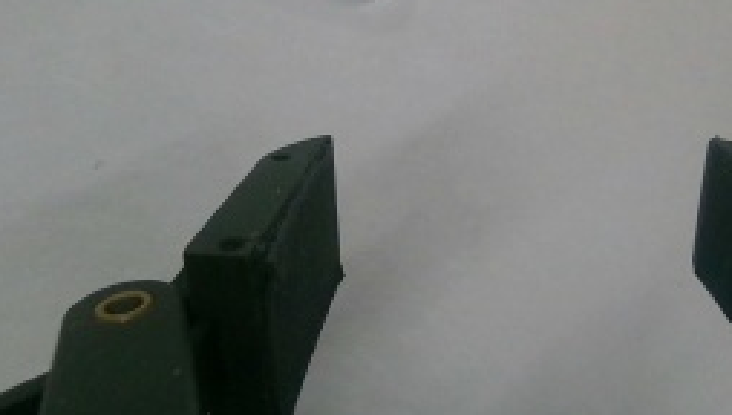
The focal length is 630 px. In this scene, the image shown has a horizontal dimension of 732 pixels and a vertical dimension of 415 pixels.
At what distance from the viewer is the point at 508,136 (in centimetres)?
16.1

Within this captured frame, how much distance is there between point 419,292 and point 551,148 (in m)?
0.055

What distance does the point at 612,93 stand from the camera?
0.571 feet

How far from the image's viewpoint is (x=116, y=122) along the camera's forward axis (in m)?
0.142

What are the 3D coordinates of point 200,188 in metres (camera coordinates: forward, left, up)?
(0.141, 0.035, 0.004)

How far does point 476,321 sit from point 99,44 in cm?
10.5

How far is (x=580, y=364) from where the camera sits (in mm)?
145

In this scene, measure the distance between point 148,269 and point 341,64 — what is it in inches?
2.59

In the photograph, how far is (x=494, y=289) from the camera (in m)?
0.146

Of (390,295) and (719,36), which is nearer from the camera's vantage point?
(390,295)

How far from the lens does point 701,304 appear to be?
0.157 metres

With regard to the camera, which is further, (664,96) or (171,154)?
(664,96)

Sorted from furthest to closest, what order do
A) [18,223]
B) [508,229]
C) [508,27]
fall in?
[508,27] → [508,229] → [18,223]

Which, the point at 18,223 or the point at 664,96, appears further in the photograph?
the point at 664,96

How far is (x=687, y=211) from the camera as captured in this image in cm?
16.6

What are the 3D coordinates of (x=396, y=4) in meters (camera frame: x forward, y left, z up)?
(0.168, -0.008, 0.055)

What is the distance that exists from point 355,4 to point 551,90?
59 millimetres

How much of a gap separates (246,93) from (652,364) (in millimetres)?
118

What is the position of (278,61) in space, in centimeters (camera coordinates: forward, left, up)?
(15.5, 2.1, 3.6)

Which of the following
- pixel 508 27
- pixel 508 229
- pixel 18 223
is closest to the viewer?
pixel 18 223

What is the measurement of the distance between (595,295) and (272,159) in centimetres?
9.4

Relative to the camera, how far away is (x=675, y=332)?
0.500 feet

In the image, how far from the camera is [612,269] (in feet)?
0.508
